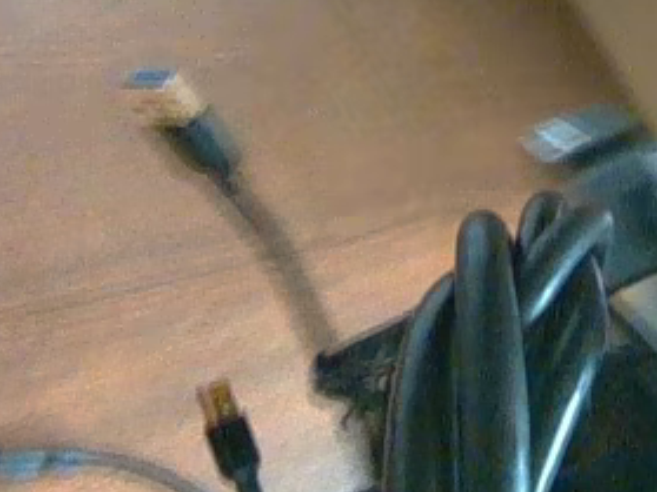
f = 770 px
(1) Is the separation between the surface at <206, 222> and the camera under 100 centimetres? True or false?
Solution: True
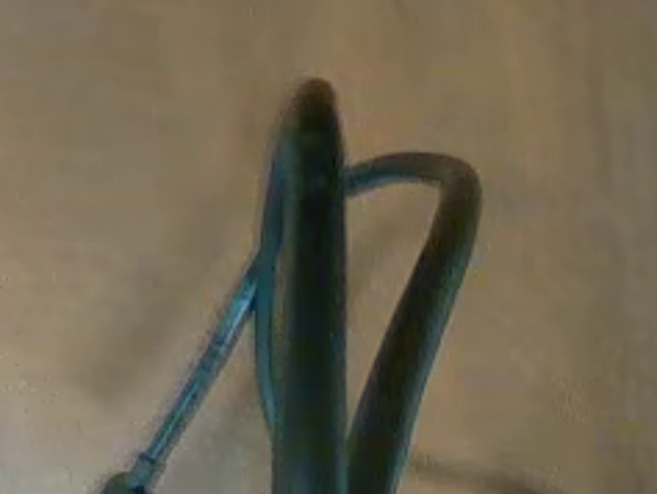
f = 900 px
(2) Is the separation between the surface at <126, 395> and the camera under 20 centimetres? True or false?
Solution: False
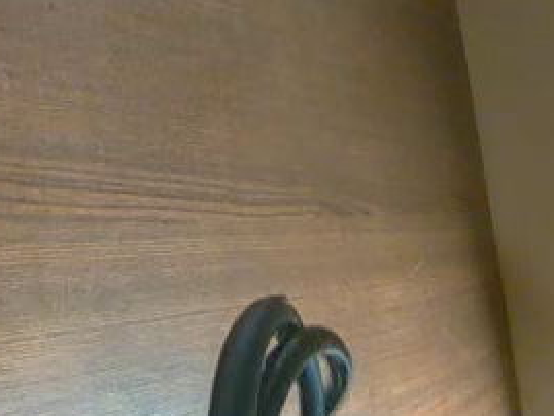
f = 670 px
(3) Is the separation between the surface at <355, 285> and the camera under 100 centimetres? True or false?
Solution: True
